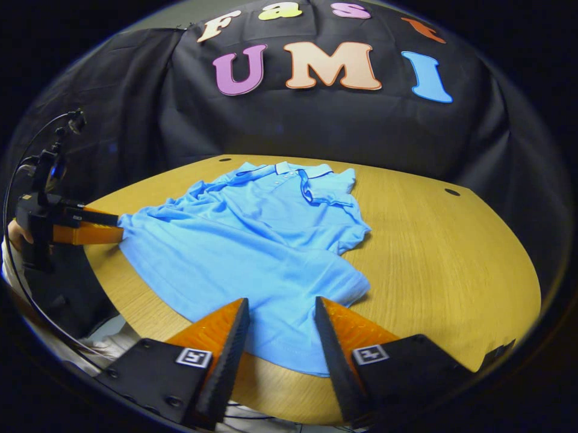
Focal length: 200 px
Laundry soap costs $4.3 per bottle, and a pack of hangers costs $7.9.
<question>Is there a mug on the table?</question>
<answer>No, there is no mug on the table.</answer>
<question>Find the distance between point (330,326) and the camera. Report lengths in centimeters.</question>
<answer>9.7 cm</answer>
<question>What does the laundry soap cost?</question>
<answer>$4.3 per bottle</answer>
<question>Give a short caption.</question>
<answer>Grippers at a blue shirt on a table</answer>
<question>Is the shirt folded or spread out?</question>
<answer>Spread out, a bit wrinkled</answer>
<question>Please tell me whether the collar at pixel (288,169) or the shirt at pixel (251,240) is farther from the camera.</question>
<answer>The collar</answer>
